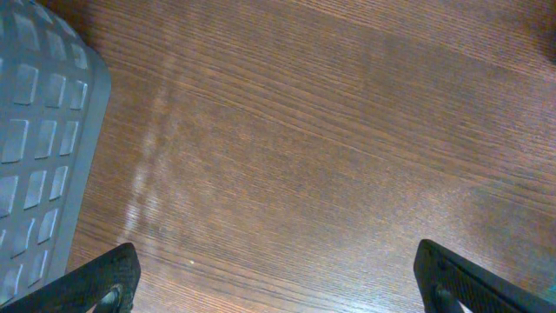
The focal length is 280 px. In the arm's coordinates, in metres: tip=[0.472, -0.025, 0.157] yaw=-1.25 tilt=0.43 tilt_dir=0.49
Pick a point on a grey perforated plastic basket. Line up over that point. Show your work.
Grey perforated plastic basket: pixel (55, 76)
Going straight down, the gripper lands at: (290, 187)
Gap right in the image ≈ -0.153 m
Gap up in the image ≈ 0.082 m
Image right, in the arm's axes = (cos(yaw), sin(yaw)) = (cos(-1.25), sin(-1.25)) = (0.315, -0.949)
Image up, in the arm's axes = (-sin(yaw), cos(yaw)) = (0.949, 0.315)
Move = gap right × image right + gap up × image up = -0.153 × (0.315, -0.949) + 0.082 × (0.949, 0.315) = (0.030, 0.171) m
New position = tip + move = (0.472, -0.025) + (0.030, 0.171) = (0.502, 0.146) m
Length of the move = √(0.030² + 0.171²) = 0.174 m
Lined up already (within 0.02 m)? 0.174 ≥ 0.02, so no
